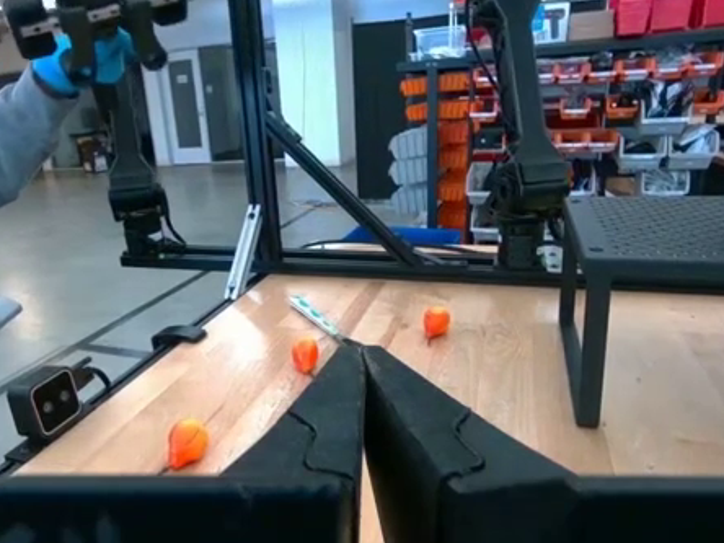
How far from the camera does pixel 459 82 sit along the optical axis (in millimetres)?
2457

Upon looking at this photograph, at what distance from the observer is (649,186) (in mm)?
2063

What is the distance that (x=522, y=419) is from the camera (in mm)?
436

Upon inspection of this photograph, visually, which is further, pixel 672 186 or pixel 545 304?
pixel 672 186

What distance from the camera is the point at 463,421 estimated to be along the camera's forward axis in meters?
0.073

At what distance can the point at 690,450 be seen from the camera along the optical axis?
397mm

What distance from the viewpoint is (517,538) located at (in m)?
0.044

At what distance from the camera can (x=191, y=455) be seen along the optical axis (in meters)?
0.381

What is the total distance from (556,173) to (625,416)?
0.334 m

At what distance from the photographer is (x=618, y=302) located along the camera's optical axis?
25.72 inches

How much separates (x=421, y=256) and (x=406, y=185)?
2.116 m

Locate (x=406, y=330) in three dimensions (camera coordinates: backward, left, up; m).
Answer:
(-0.599, -0.048, -0.066)

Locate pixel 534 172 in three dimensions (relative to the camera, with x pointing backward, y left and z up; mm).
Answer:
(-669, -206, 121)

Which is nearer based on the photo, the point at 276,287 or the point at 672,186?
the point at 276,287

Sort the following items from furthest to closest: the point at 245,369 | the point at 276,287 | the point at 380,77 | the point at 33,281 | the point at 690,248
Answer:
1. the point at 380,77
2. the point at 33,281
3. the point at 276,287
4. the point at 245,369
5. the point at 690,248

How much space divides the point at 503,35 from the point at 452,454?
707 millimetres

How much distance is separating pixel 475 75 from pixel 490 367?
2.147 metres

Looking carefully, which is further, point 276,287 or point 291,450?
point 276,287

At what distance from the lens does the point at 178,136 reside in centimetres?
488.6

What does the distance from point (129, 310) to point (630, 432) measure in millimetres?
2872

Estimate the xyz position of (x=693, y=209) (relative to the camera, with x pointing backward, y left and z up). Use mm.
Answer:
(-495, -289, 54)

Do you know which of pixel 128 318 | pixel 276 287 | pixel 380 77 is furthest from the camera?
pixel 380 77

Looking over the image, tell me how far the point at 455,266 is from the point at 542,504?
0.707m
